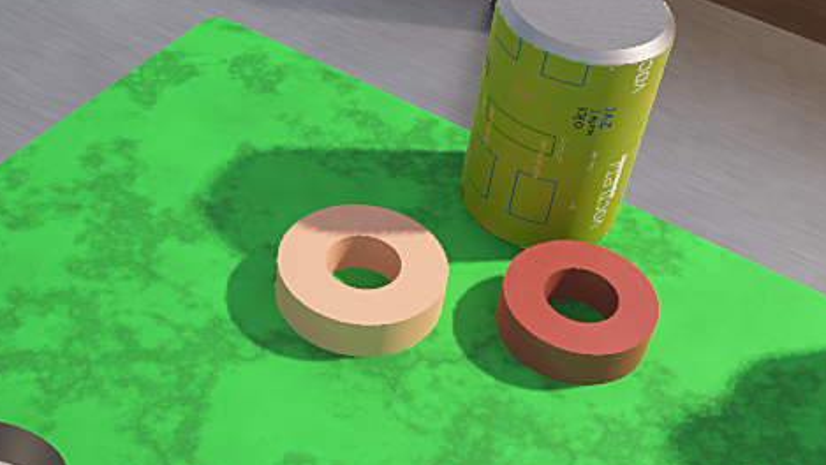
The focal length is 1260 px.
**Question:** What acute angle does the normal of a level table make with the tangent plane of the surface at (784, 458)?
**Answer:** Around 90 deg.

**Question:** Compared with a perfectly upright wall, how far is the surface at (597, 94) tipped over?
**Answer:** Around 0 deg.

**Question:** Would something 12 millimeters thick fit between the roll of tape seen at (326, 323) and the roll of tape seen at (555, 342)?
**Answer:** Yes.

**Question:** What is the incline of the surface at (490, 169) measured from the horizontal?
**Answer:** Around 90 deg.

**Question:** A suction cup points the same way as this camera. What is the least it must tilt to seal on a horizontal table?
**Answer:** Around 48 deg.

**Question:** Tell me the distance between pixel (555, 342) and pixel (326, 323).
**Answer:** Around 92 millimeters.

